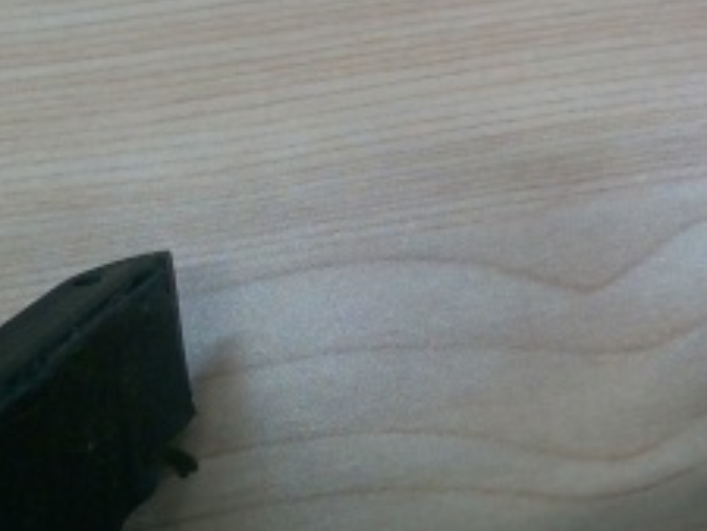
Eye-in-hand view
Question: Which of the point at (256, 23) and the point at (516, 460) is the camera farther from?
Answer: the point at (256, 23)

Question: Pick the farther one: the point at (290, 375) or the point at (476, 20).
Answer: the point at (476, 20)

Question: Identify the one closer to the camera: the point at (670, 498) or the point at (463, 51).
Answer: the point at (670, 498)

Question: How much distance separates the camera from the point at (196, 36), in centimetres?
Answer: 12.7 centimetres

